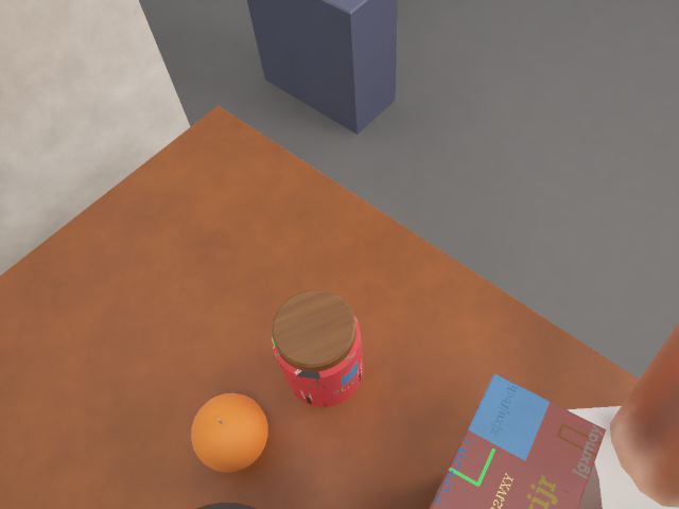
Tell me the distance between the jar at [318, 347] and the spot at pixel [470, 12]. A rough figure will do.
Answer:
182 cm
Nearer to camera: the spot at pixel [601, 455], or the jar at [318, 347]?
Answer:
the spot at pixel [601, 455]
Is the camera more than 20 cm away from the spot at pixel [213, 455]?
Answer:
yes
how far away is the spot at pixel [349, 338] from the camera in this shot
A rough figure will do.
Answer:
47 cm
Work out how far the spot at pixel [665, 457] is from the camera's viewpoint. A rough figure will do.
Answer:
30 cm
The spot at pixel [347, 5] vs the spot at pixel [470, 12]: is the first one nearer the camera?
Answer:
yes
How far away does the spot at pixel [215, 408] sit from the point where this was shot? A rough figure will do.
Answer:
50 cm
